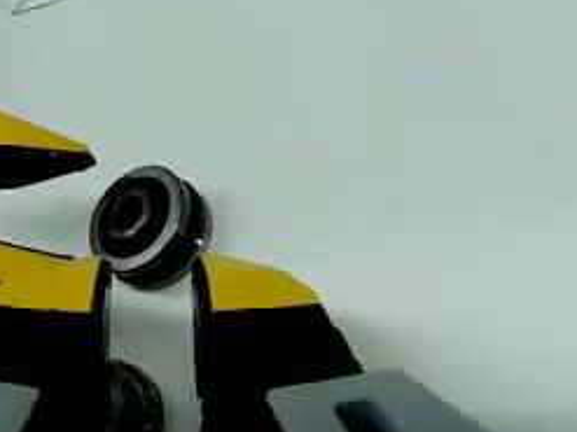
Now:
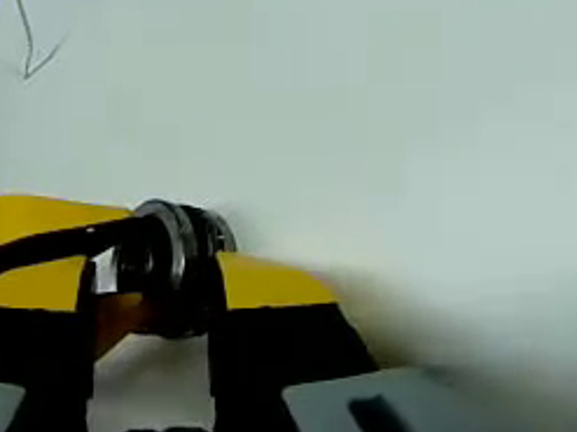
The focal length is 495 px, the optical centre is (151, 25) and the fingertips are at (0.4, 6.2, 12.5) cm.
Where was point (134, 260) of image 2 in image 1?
[126, 212]
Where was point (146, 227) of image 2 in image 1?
[146, 185]
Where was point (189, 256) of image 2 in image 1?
[180, 229]
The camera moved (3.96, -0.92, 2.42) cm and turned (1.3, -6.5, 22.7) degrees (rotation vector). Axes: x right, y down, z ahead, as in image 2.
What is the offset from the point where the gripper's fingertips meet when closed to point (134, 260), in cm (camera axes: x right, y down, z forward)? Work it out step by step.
In image 1: (126, 212)
Lens distortion: noticeable, but triangulation still works here
With the camera's turn undone = (126, 212) rotated by (-1.3, 6.5, -22.7) degrees = (259, 210)
Parallax in x = 259 - 134 = 125 px
Pixels from centre = 259 - 151 = 108 px
Depth = (focal length * move right - pixels from centre * move ahead) / parallax = (495 * 3.96 - 108 * 2.42) / 125 = (1960.2 - 261.36) / 125 = 1698.84 / 125 = 13.6 cm
Right of the camera ~ -0.5 cm
Down from the camera ~ 7.0 cm
Offset = (right, down, depth) - fingertips = (-0.5, 7.0, 13.6) - (0.4, 6.2, 12.5) = (-0.9, 0.8, 1.1) cm
Would the fingertips close on that exact spot? maybe
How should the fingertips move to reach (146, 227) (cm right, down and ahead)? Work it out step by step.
In image 1: (146, 185)
Lens distortion: noticeable, but triangulation still works here
With the camera's turn undone = (146, 185) rotated by (-1.3, 6.5, -22.7) degrees = (267, 177)
Parallax in x = 267 - 146 = 121 px
Pixels from centre = 267 - 151 = 116 px
Depth = (focal length * move right - pixels from centre * move ahead) / parallax = (495 * 3.96 - 116 * 2.42) / 121 = (1960.2 - 280.72) / 121 = 1679.48 / 121 = 13.9 cm
Right of the camera ~ -0.2 cm
Down from the camera ~ 6.0 cm
Offset = (right, down, depth) - fingertips = (-0.2, 6.0, 13.9) - (0.4, 6.2, 12.5) = (-0.6, -0.2, 1.4) cm
Would the fingertips close on that exact spot? maybe
